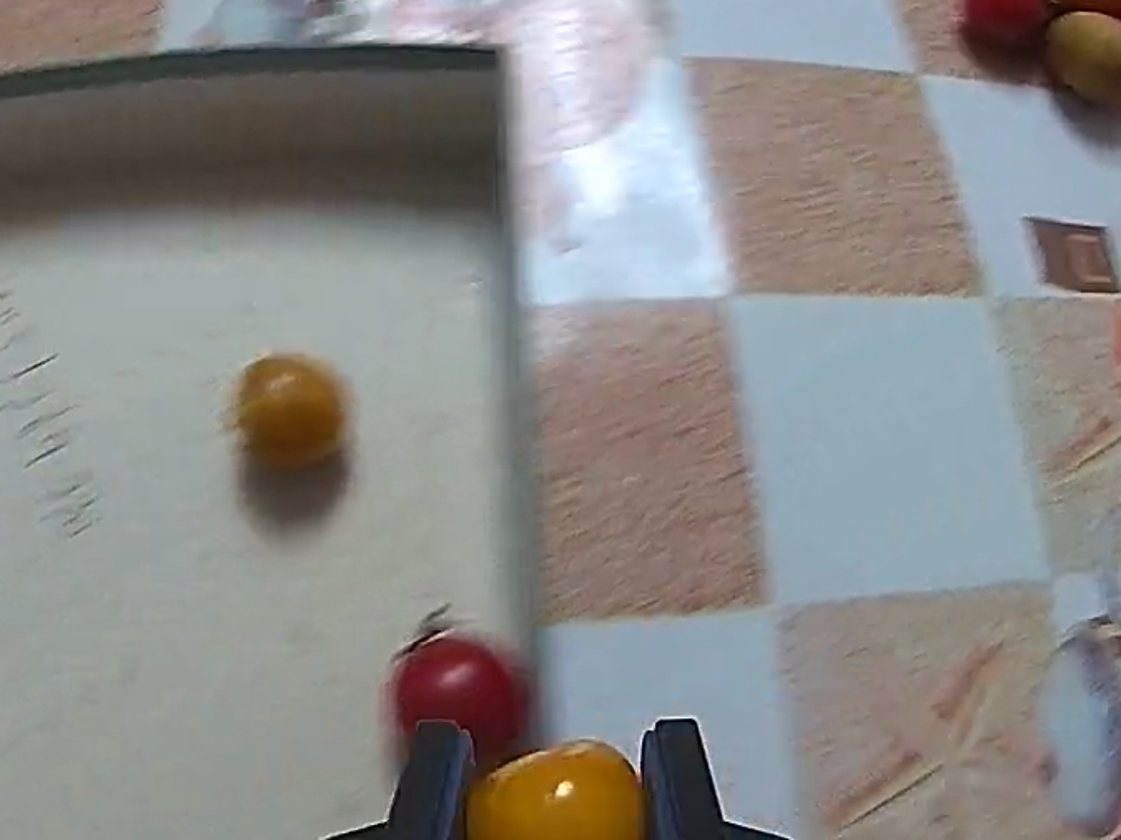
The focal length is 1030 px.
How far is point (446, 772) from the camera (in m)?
0.104
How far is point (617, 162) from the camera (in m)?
0.219
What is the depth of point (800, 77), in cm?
23.1
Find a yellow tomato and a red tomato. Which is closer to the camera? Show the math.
Yellow tomato: pixel (553, 825), depth ≈ 10.4 cm
Red tomato: pixel (451, 676), depth ≈ 16.2 cm
Compare the depths: 10.4 < 16.2
Closer: yellow tomato
